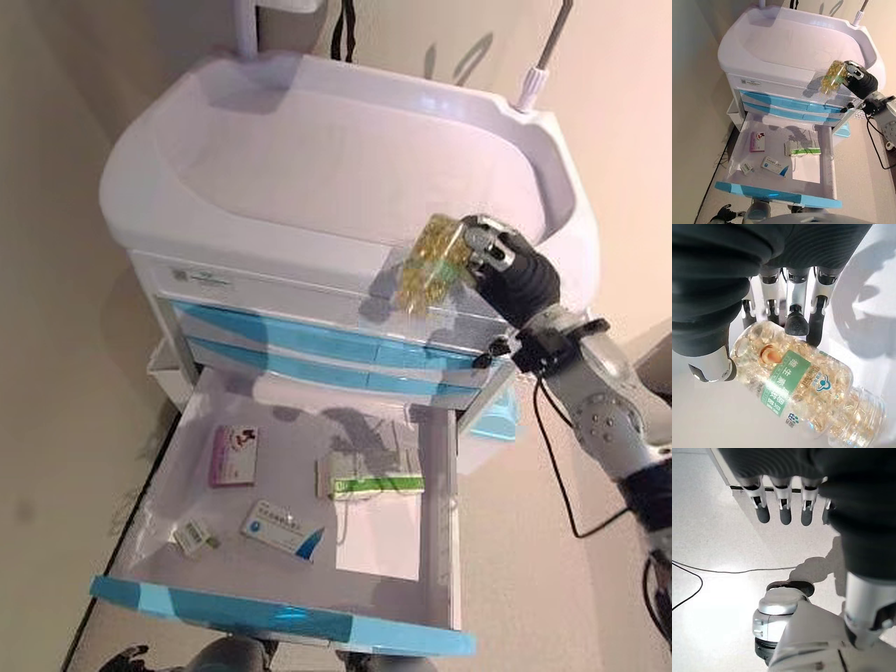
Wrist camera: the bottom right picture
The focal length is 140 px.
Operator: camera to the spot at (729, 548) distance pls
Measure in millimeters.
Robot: 610 mm.
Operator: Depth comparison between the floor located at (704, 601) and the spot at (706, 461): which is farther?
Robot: The spot at (706, 461).
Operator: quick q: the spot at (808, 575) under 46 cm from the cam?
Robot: No.
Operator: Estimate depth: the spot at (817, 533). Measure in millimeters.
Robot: 626 mm.
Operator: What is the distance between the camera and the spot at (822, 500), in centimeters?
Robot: 65 cm.
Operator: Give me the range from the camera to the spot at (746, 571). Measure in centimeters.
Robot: 59 cm.
